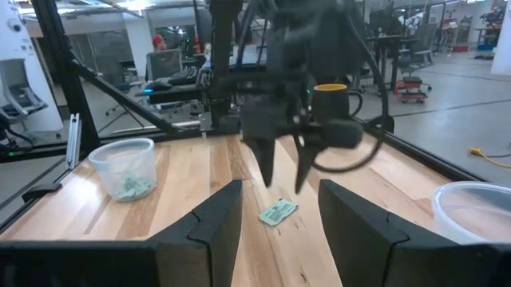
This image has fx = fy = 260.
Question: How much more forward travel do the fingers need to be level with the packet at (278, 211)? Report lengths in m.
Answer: about 0.236 m

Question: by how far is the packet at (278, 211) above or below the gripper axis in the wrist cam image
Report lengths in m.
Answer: 0.176 m down

